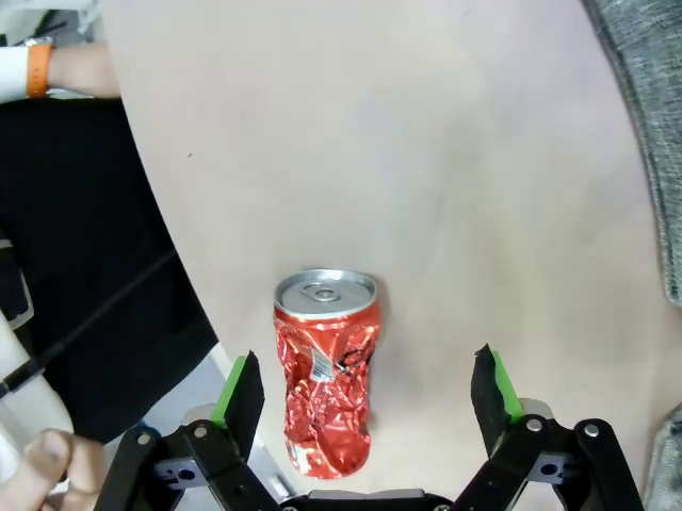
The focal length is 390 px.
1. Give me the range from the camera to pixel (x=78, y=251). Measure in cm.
24.8 centimeters
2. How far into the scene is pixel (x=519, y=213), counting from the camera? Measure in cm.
16.6 centimeters
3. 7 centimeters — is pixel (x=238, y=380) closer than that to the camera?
no
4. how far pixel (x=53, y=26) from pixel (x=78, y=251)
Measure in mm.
1978 millimeters
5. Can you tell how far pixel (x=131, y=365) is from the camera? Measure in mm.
291 millimeters
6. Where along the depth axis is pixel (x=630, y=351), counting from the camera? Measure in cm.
16.3 centimeters
